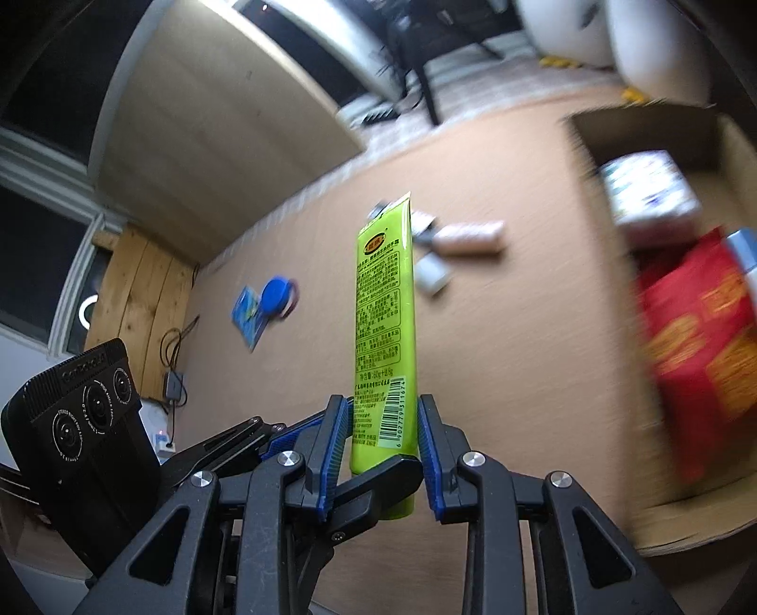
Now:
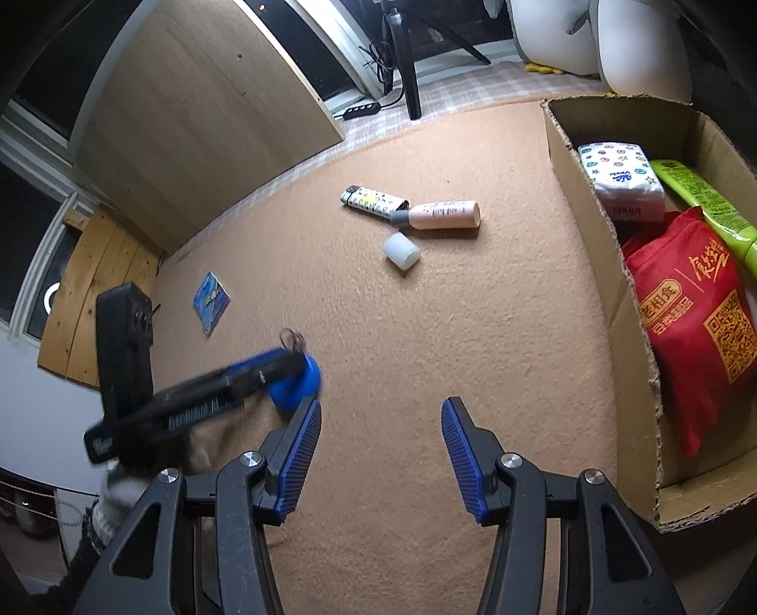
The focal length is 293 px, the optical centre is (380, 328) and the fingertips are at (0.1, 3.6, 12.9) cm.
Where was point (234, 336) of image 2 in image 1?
[276, 351]
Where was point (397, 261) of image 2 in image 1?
[426, 286]
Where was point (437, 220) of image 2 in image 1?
[461, 247]
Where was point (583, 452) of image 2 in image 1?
[590, 470]
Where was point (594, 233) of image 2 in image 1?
[614, 264]
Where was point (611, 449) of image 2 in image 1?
[616, 467]
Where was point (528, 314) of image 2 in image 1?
[549, 339]
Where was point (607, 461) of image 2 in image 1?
[612, 478]
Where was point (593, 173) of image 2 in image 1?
[618, 203]
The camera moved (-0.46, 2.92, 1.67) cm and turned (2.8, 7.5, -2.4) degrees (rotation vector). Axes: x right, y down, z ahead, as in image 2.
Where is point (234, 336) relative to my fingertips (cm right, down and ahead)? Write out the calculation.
Match in image 1: (276, 351)
Lens distortion: small
With the camera's turn undone = (276, 351) rotated by (-2.8, -7.5, 2.4) degrees = (229, 362)
Shift in y = 362 − 336 = 26 px
Pixels from centre = 362 − 328 = 34 px
Depth = (focal length × move down − pixels from centre × move ahead) ÷ shift = (293 × 2.92 − 34 × 1.67) ÷ 26 = (855.56 − 56.78) ÷ 26 = 798.78 ÷ 26 = 30.7 cm
Right of the camera ≈ -16.7 cm
Down from the camera ≈ 0.9 cm
From the fingertips = (right, down, depth) − fingertips = (-16.7, 0.9, 30.7) − (0.1, 3.6, 12.9) = (-16.8, -2.7, 17.8) cm
Between the fingers? no
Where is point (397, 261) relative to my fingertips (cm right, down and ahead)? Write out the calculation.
Match in image 1: (426, 286)
Lens distortion: small
With the camera's turn undone = (426, 286) rotated by (-2.8, -7.5, 2.4) degrees = (389, 302)
Shift in y = 302 − 261 = 41 px
Pixels from centre = 302 − 328 = -26 px
Depth = (focal length × move down − pixels from centre × move ahead) ÷ shift = (293 × 2.92 − (-26) × 1.67) ÷ 41 = (855.56 − (-43.42)) ÷ 41 = 898.98 ÷ 41 = 21.9 cm
Right of the camera = (x − centre x) × depth ÷ focal length = (397 − 380) × 21.9 ÷ 293 = 1.3 cm
Down from the camera = (y − centre y) × depth ÷ focal length = (261 − 328) × 21.9 ÷ 293 = -5.0 cm
From the fingertips = (right, down, depth) − fingertips = (1.3, -5.0, 21.9) − (0.1, 3.6, 12.9) = (1.2, -8.6, 9.0) cm
Between the fingers? no
